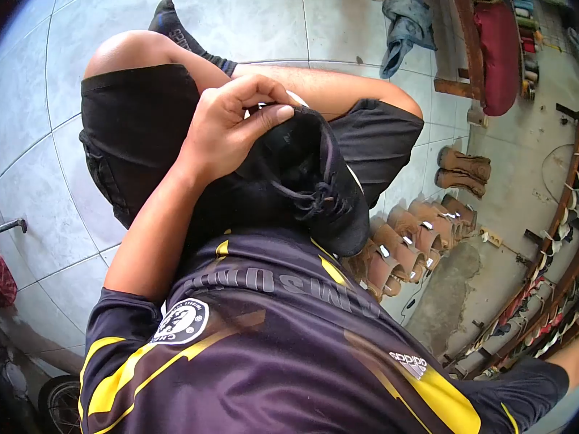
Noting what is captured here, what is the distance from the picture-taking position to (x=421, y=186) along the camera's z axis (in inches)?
36.14

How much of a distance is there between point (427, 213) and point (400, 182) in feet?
0.696

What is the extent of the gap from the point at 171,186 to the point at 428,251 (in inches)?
31.07

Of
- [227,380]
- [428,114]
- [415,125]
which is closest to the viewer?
[227,380]

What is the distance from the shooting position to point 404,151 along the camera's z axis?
358 millimetres

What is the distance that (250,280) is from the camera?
0.211 m

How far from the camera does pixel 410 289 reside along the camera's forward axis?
61.42 inches

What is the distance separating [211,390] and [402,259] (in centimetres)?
70.0

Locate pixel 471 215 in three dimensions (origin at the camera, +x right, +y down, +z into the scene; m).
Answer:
(1.040, -0.001, 0.964)

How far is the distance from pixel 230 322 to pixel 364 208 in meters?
0.265

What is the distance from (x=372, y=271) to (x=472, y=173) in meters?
0.802

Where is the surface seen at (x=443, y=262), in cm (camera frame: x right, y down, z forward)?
(136.3, 42.3, 162.0)

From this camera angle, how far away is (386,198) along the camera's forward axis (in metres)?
0.796

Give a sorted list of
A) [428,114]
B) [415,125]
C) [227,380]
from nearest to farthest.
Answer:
[227,380], [415,125], [428,114]

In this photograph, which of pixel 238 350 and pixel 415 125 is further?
pixel 415 125

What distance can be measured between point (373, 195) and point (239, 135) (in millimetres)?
296

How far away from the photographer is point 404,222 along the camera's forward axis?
0.776 meters

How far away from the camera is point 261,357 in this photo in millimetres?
124

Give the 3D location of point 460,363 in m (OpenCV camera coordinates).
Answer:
(1.912, 1.714, 1.549)

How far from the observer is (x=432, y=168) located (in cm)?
91.5

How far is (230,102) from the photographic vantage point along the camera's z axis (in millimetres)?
176
